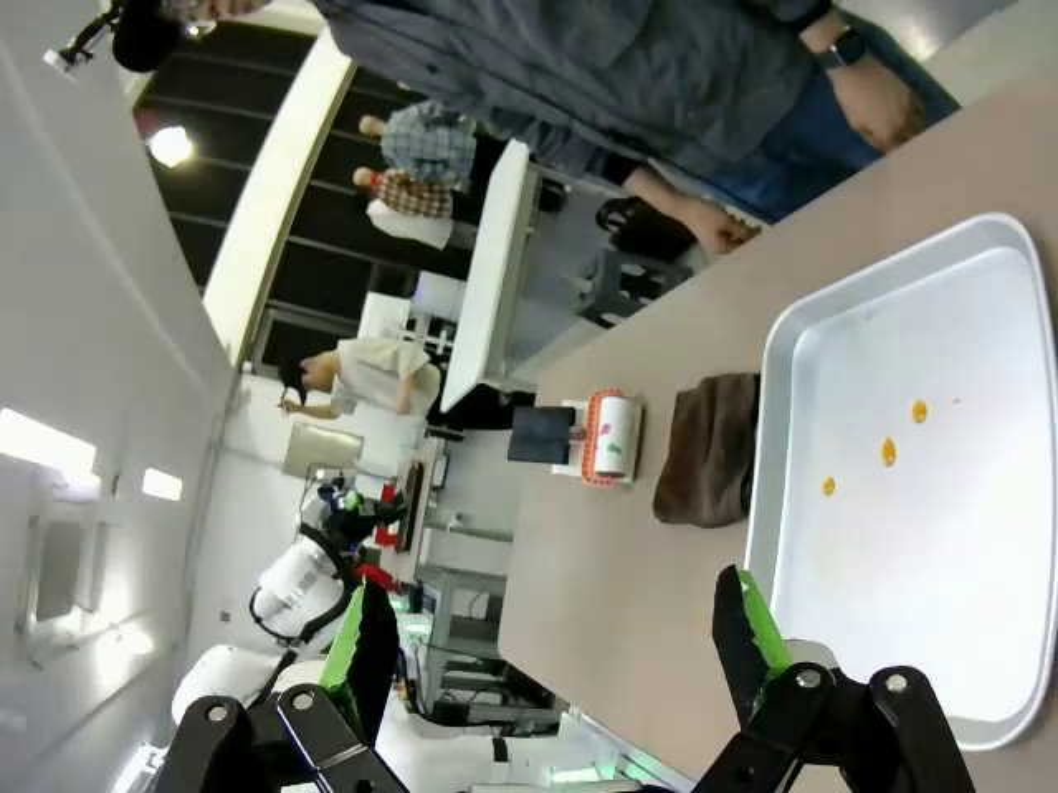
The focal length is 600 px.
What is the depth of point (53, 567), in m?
2.170
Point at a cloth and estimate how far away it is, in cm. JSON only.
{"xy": [710, 448], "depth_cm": 62.2}
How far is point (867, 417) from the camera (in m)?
0.441
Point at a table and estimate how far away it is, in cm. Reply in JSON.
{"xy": [629, 564], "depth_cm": 75.9}
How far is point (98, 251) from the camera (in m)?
2.185
